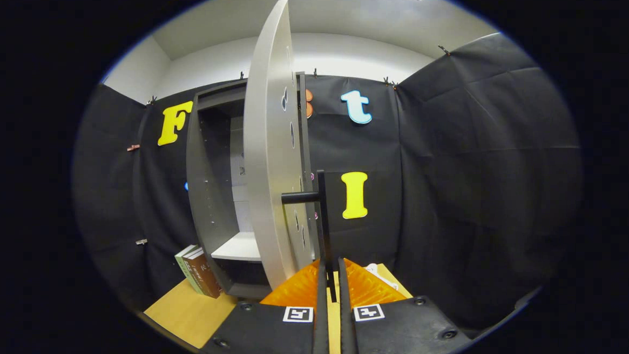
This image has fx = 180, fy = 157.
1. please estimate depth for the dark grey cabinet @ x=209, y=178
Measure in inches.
The dark grey cabinet @ x=209, y=178 sits about 22.3 in away.
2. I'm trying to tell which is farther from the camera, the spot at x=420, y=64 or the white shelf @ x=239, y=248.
The spot at x=420, y=64, I'd say.
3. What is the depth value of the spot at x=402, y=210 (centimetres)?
Estimated at 111.1 cm.
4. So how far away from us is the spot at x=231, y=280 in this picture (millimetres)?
Close to 542 mm.
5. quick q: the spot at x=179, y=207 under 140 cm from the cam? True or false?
true
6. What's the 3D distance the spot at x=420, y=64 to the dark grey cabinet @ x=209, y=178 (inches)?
Looks like 78.5 in.
